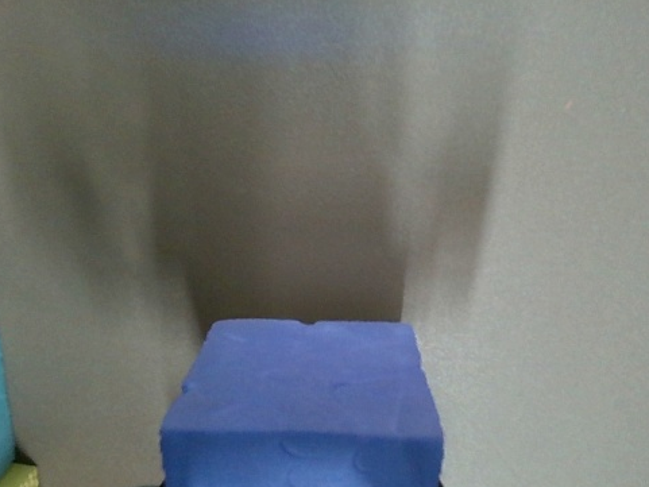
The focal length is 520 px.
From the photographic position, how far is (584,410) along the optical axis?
18.2cm

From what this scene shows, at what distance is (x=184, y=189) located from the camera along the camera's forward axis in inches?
6.38

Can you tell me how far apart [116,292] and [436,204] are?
10.8 cm

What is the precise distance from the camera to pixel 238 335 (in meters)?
0.150

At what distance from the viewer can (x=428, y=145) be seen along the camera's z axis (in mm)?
154

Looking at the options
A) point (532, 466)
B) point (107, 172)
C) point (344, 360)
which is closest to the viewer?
point (344, 360)

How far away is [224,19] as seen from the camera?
14.6 centimetres

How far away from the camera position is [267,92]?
152 millimetres

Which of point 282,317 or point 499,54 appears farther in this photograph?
point 282,317

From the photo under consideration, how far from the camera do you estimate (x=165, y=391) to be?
0.187m

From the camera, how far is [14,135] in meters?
0.159

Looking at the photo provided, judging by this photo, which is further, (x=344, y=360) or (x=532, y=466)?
(x=532, y=466)

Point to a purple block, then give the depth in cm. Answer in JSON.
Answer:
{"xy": [305, 464], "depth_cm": 10.8}

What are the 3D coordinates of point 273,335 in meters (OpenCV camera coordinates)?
(-0.015, 0.027, 0.151)

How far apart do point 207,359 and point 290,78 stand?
0.080 metres

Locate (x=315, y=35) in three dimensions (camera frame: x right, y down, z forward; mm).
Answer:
(-2, -56, 146)

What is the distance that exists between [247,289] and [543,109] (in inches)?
4.13

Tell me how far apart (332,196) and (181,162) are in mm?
46
